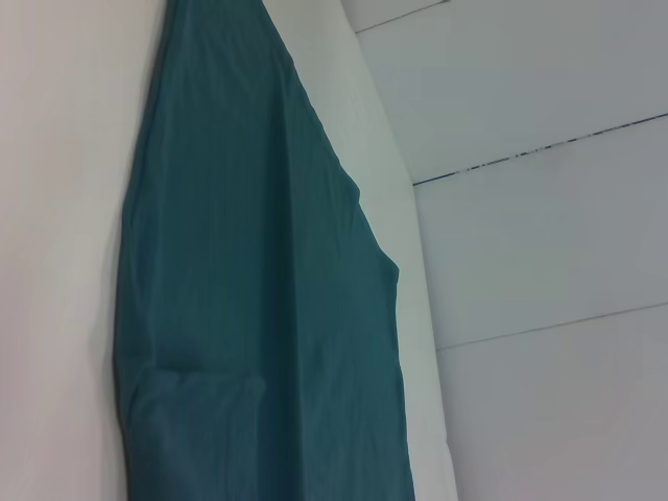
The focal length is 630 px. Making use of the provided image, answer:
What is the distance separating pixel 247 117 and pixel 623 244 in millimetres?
868

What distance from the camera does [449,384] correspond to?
1094 mm

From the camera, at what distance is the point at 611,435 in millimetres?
958

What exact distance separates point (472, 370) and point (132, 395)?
2.993 feet

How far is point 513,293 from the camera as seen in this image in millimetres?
1145

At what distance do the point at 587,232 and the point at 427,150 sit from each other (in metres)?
0.34

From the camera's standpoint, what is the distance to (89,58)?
0.29 m

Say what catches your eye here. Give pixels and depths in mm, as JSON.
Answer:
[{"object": "shirt", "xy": [251, 312], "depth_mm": 396}]

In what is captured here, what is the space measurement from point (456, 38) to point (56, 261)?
0.99 meters

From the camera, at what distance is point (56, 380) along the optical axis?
0.23 meters

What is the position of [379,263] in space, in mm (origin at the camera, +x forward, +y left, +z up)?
(804, -66, -11)

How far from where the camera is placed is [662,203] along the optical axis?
44.68 inches

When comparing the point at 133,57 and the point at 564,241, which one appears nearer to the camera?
the point at 133,57

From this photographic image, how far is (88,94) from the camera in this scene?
28.7cm

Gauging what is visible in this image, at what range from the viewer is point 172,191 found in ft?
1.10

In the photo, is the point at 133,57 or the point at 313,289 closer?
the point at 133,57

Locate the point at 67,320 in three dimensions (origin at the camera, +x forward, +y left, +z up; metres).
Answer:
(0.242, 0.098, -0.025)

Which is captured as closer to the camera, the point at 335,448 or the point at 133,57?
the point at 133,57
